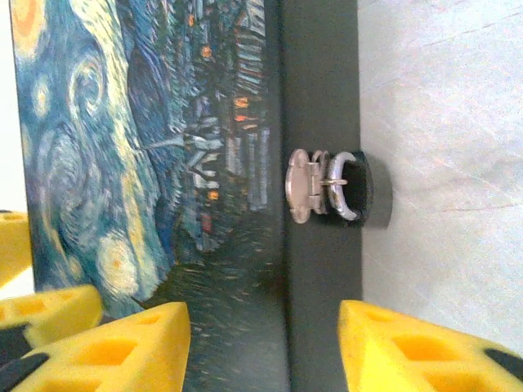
how much do i slide the jaws over and up or down so they're lined up on the dark swirl-printed rectangular tin at column 149, row 97 Answer: Just 4.4 cm to the left and 5.2 cm up.
Approach-axis distance from fingertips to the dark swirl-printed rectangular tin at column 149, row 97, please. Answer: That'd be 6.2 cm.
